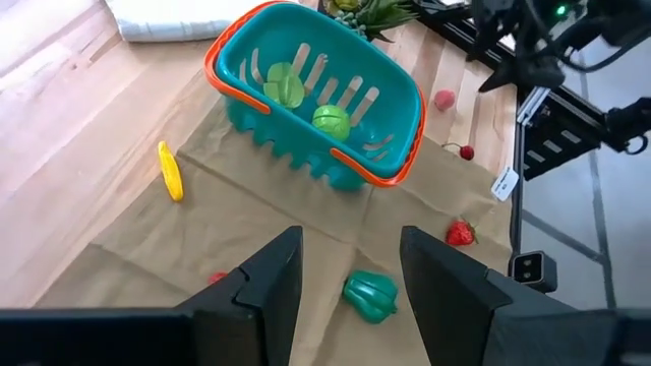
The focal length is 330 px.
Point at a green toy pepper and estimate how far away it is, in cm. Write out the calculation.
Location: (369, 288)
Endpoints: (353, 272), (390, 313)
Apparent size = √((390 - 353)² + (313 - 272)²) = 55 px
Physical size ≈ 5.5 cm
Distance = focal length · physical size / apparent size = 330 · 5.5 / 55 = 33.0 cm
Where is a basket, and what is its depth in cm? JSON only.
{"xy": [353, 79], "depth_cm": 43.0}
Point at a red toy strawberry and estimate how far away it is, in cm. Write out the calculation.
Location: (460, 237)
Endpoints: (448, 232), (473, 232)
Apparent size = 473 - 448 = 25 px
Physical size ≈ 3.2 cm
Distance = focal length · physical size / apparent size = 330 · 3.2 / 25 = 42.2 cm
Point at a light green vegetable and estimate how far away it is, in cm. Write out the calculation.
Location: (283, 87)
Endpoints: (267, 75), (305, 94)
Apparent size = √((305 - 267)² + (94 - 75)²) = 42 px
Physical size ≈ 5.0 cm
Distance = focal length · physical size / apparent size = 330 · 5.0 / 42 = 39.3 cm
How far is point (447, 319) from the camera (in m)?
0.075
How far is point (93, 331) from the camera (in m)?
0.035
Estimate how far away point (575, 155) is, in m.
0.765
